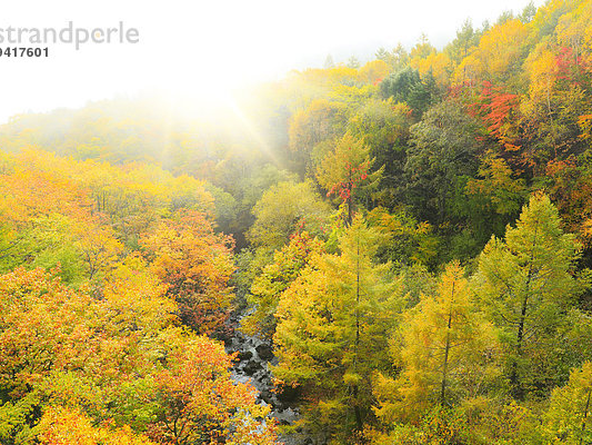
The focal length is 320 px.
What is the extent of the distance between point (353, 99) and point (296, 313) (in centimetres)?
3715

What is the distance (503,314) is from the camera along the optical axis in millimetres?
16171

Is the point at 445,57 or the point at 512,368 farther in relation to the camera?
the point at 445,57

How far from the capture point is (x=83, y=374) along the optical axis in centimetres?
1368

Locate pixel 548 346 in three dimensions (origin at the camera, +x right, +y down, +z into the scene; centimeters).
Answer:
(1260, 618, 1537)

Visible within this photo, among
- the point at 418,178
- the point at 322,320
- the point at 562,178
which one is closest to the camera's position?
the point at 322,320

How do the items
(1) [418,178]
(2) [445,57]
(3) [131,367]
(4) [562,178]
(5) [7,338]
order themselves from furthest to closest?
(2) [445,57], (1) [418,178], (4) [562,178], (3) [131,367], (5) [7,338]

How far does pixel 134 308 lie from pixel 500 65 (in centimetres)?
4631

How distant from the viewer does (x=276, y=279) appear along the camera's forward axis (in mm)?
29586

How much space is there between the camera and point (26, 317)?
13.7m

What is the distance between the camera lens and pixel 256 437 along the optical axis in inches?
533

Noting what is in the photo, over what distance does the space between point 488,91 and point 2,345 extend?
139ft

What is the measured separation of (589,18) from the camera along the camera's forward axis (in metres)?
30.1

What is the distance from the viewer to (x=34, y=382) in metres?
12.9

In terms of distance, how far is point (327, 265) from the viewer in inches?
714

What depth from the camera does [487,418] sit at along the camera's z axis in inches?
480

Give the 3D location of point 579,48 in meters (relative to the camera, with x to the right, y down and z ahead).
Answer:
(27.10, -16.62, 29.30)

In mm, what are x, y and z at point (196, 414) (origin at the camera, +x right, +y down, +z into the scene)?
(-4362, 8408, 14156)

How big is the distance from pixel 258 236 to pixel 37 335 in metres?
25.9

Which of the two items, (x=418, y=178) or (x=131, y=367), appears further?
(x=418, y=178)

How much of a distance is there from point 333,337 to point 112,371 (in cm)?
1060

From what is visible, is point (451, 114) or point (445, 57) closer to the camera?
point (451, 114)

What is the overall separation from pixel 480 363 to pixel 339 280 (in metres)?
7.43
